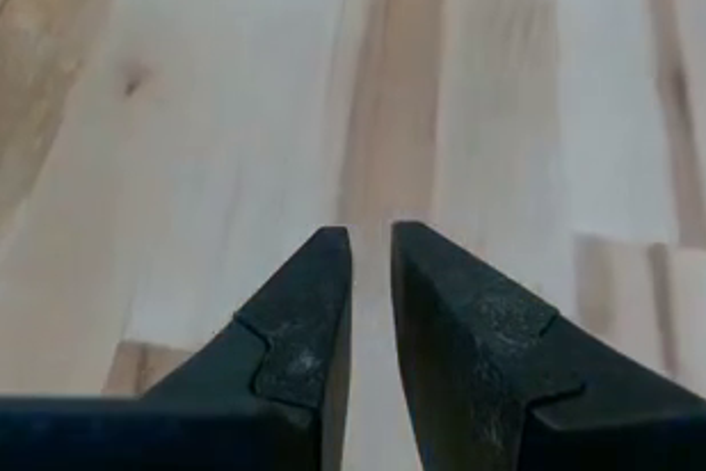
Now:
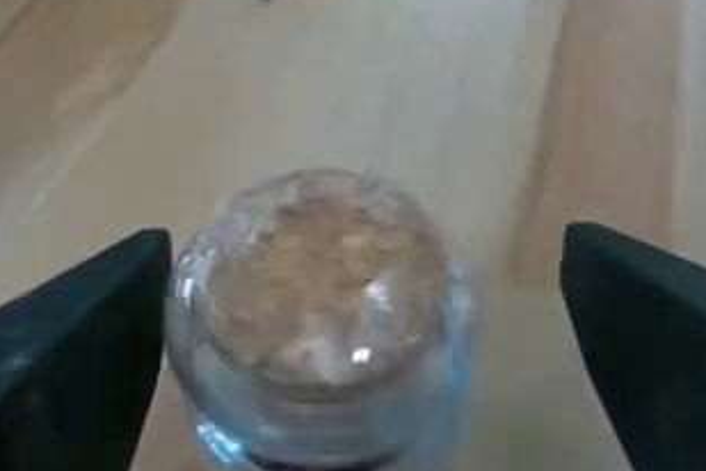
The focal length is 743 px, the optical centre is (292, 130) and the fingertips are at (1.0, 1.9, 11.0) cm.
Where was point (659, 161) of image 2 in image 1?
[422, 195]
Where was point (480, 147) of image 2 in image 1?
[301, 206]
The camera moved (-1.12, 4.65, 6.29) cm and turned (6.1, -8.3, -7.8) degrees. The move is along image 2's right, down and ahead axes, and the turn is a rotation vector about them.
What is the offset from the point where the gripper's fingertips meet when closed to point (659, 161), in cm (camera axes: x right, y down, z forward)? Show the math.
In image 1: (422, 195)
Lens distortion: small
With the camera's turn undone = (422, 195) rotated by (-6.1, 8.3, 7.8) degrees = (523, 305)
Disparity in y = 305 − 161 = 144 px
Pixels from centre = 305 − 130 = 175 px
Depth = (focal length × move down − pixels from centre × move ahead) ÷ disparity = (743 × 4.65 − 175 × 6.29) ÷ 144 = (3454.95 − 1100.75) ÷ 144 = 2354.2 ÷ 144 = 16.3 cm
Right of the camera = (x − centre x) × depth ÷ focal length = (659 − 292) × 16.3 ÷ 743 = 8.1 cm
Down from the camera = (y − centre y) × depth ÷ focal length = (161 − 130) × 16.3 ÷ 743 = 0.7 cm
From the fingertips = (right, down, depth) − fingertips = (8.1, 0.7, 16.3) − (1.0, 1.9, 11.0) = (7.1, -1.2, 5.3) cm
Between the fingers? no
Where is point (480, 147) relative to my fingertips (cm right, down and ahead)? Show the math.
In image 1: (301, 206)
Lens distortion: small
With the camera's turn undone = (301, 206) rotated by (-6.1, 8.3, 7.8) degrees = (394, 296)
Disparity in y = 296 − 147 = 149 px
Pixels from centre = 296 − 130 = 166 px
Depth = (focal length × move down − pixels from centre × move ahead) ÷ disparity = (743 × 4.65 − 166 × 6.29) ÷ 149 = (3454.95 − 1044.14) ÷ 149 = 2410.81 ÷ 149 = 16.2 cm
Right of the camera = (x − centre x) × depth ÷ focal length = (480 − 292) × 16.2 ÷ 743 = 4.1 cm
Down from the camera = (y − centre y) × depth ÷ focal length = (147 − 130) × 16.2 ÷ 743 = 0.4 cm
From the fingertips = (right, down, depth) − fingertips = (4.1, 0.4, 16.2) − (1.0, 1.9, 11.0) = (3.1, -1.5, 5.2) cm
Between the fingers? no
